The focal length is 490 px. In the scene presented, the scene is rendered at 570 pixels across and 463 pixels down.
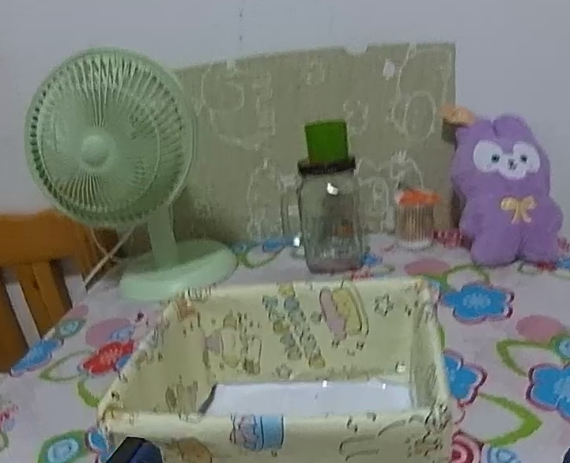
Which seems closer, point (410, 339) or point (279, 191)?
point (410, 339)

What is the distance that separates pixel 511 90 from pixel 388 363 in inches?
18.95

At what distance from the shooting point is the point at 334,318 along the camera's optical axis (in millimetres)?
360

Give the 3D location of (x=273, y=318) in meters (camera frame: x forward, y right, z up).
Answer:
(0.369, -0.009, -0.066)

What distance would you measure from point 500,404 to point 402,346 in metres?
0.092

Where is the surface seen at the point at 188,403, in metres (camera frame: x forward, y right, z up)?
(0.348, -0.076, -0.127)

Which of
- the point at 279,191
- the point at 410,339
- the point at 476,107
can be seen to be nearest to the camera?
the point at 410,339

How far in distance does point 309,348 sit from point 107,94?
1.144 ft

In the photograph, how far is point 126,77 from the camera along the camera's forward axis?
49.4 centimetres

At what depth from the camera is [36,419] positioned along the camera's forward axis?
404 mm

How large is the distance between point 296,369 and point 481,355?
16.8 cm

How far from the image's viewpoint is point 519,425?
306 millimetres

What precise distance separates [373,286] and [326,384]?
9.1 centimetres

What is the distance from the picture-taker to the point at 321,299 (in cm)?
36.0

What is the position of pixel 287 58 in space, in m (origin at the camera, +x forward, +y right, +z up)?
(0.673, -0.003, 0.251)

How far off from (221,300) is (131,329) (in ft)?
0.758

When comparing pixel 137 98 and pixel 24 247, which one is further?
pixel 24 247

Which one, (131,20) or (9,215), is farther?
(9,215)

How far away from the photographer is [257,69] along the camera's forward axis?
68.5 cm

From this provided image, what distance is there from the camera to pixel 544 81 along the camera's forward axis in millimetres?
619

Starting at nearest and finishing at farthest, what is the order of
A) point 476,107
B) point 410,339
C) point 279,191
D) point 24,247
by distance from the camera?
point 410,339, point 476,107, point 279,191, point 24,247

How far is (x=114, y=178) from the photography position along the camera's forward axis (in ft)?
1.721

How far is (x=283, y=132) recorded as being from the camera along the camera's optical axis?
2.334 ft
